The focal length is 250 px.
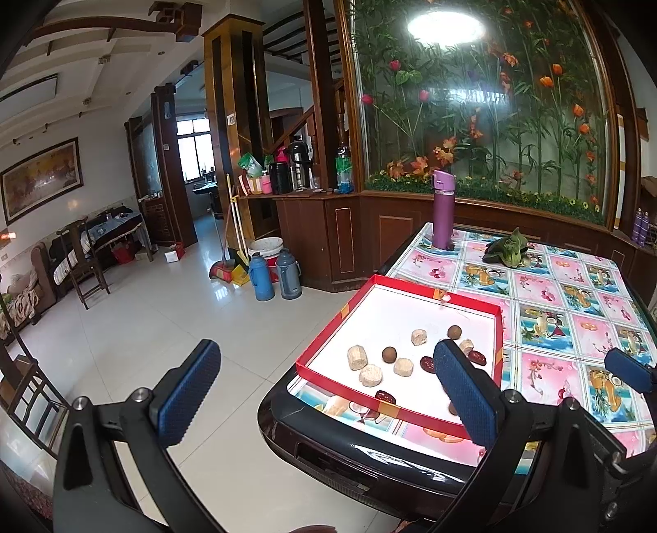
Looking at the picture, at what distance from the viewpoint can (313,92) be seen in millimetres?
1340

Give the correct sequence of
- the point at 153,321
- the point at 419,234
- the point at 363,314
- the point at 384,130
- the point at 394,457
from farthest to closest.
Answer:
the point at 153,321 → the point at 384,130 → the point at 419,234 → the point at 363,314 → the point at 394,457

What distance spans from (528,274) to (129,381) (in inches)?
76.41

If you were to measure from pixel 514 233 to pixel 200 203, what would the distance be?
4.604 m

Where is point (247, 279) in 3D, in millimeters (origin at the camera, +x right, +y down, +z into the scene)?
(-681, 78, 2125)

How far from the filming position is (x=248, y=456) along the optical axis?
794 mm

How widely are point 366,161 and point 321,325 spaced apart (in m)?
1.072

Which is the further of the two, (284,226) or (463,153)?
(284,226)

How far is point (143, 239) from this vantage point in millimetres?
2786

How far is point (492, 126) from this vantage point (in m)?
1.006

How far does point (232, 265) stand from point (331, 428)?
2161 mm

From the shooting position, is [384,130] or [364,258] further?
[364,258]

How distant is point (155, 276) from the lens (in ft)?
7.889

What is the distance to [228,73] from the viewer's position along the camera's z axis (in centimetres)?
146.9

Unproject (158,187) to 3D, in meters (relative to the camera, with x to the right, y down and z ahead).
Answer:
(-2.596, -1.295, 3.148)

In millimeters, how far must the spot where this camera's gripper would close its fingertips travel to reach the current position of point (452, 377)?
69

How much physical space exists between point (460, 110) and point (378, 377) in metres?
1.448

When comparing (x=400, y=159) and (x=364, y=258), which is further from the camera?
(x=364, y=258)

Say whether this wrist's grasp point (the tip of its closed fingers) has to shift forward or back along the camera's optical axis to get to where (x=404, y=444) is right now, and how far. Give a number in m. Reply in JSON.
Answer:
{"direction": "forward", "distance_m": 0.084}

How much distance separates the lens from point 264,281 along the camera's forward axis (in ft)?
5.766

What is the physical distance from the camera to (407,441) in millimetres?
216

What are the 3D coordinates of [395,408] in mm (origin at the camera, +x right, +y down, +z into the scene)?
(75, 149, 235)

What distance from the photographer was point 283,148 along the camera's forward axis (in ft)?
5.899

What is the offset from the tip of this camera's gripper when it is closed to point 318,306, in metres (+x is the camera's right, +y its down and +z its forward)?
(-0.052, 0.212, 1.568)

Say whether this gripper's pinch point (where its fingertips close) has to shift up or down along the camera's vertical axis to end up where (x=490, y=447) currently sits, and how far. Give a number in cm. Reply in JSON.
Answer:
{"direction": "down", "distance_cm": 1.9}

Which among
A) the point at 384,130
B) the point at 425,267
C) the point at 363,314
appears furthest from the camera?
the point at 384,130

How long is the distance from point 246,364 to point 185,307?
0.903 metres
